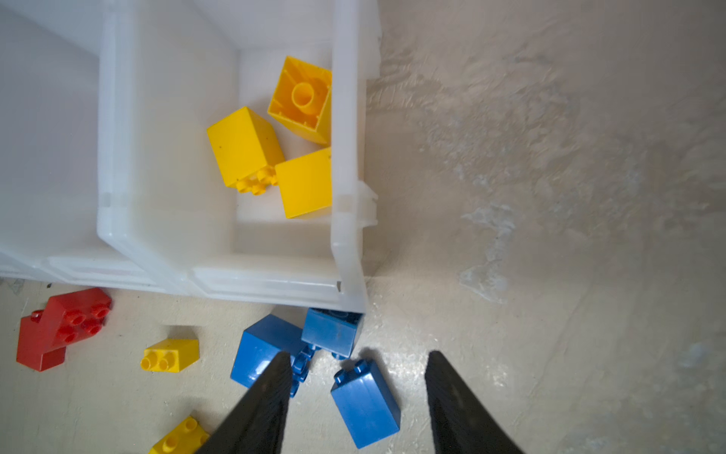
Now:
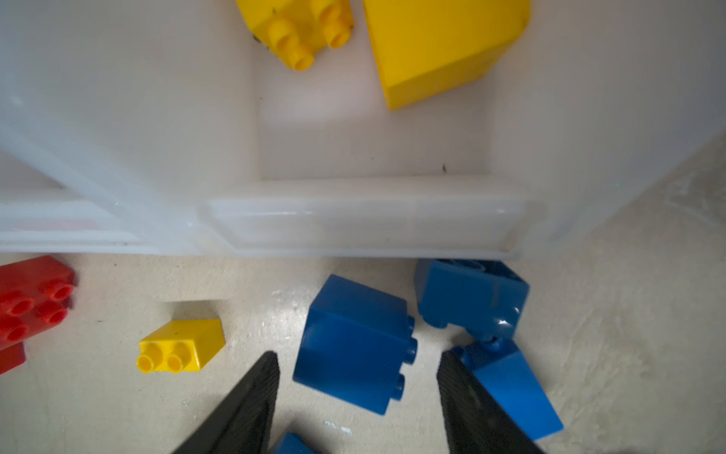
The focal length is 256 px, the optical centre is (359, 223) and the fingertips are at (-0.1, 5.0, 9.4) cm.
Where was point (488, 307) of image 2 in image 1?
[335, 338]
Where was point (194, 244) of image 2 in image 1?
[185, 289]
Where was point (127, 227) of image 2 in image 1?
[150, 277]
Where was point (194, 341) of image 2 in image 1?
[178, 351]
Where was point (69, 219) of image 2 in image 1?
[122, 270]
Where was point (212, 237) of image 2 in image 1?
[194, 287]
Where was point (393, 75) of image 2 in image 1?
[288, 213]
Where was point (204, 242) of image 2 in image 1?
[190, 289]
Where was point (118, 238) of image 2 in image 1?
[144, 282]
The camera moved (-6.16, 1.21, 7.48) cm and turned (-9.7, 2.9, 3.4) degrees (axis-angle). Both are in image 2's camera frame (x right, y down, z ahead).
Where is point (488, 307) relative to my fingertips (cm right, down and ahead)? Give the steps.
In image 1: (335, 338)
Lens distortion: small
Without the rotation = (335, 338) rotated by (9.7, -2.9, -3.4) degrees = (329, 291)
Parallax in x = 329 - 488 = -159 px
Pixels from centre = 329 - 359 = -30 px
Depth = (focal length × move right - pixels from centre × move ahead) / parallax = (256 × (-6.16) - (-30) × 7.48) / (-159) = (-1576.96 - (-224.4)) / (-159) = -1352.56 / (-159) = 8.5 cm
Right of the camera ≈ 4.3 cm
Down from the camera ≈ 2.6 cm
Offset = (right, down, depth) - fingertips = (4.3, 2.6, 8.5) - (-0.1, 5.0, 9.4) = (4.4, -2.4, -0.9) cm
Would the fingertips close on that exact spot? no
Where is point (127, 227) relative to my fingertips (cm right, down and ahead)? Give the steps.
In image 1: (150, 277)
Lens distortion: small, but non-square pixels can throw off triangulation
Depth by eye ≈ 8.0 cm
Right of the camera = (x - centre x) × depth / focal length = (127 - 359) × 8.0 / 256 = -7.2 cm
Down from the camera = (y - centre y) × depth / focal length = (227 - 223) × 8.0 / 256 = 0.1 cm
Offset = (right, down, depth) - fingertips = (-7.2, 0.1, 8.0) - (-0.1, 5.0, 9.4) = (-7.1, -4.9, -1.4) cm
Would the fingertips close on that exact spot? no
